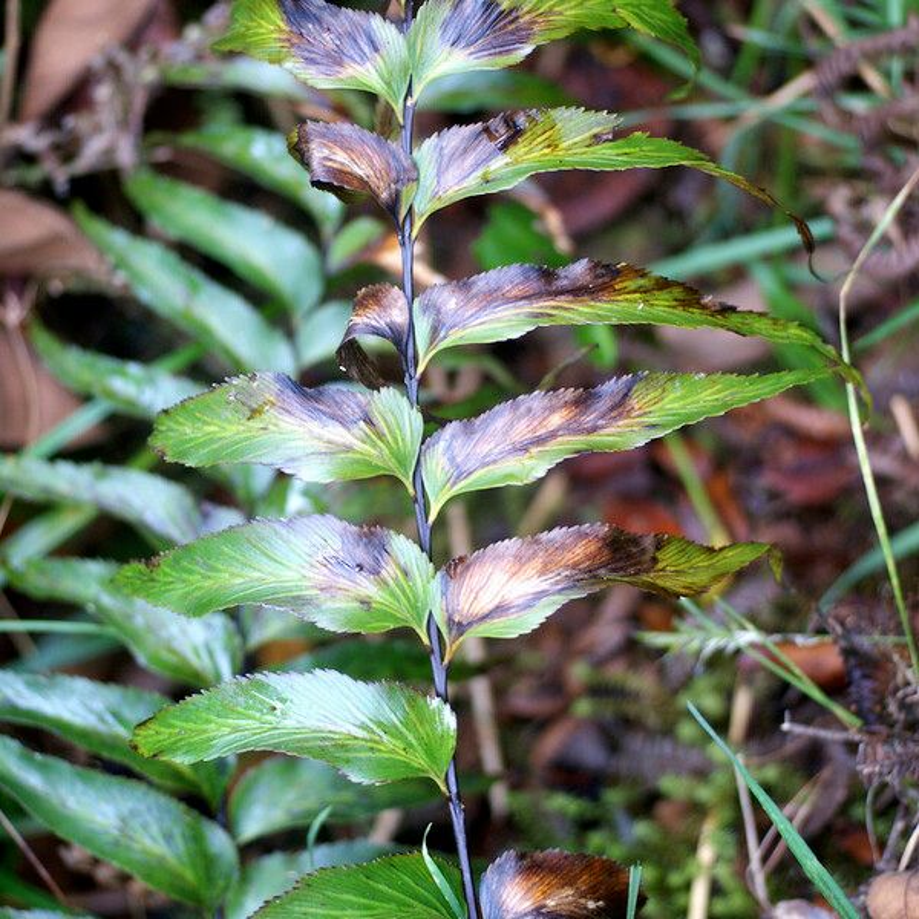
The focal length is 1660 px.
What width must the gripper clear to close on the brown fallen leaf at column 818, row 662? Roughly 10 millimetres.
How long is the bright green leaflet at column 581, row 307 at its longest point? Roughly 80 millimetres.
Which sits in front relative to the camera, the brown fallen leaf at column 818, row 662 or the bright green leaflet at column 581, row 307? The bright green leaflet.
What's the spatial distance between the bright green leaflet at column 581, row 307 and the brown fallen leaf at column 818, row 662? Roughly 141 millimetres.
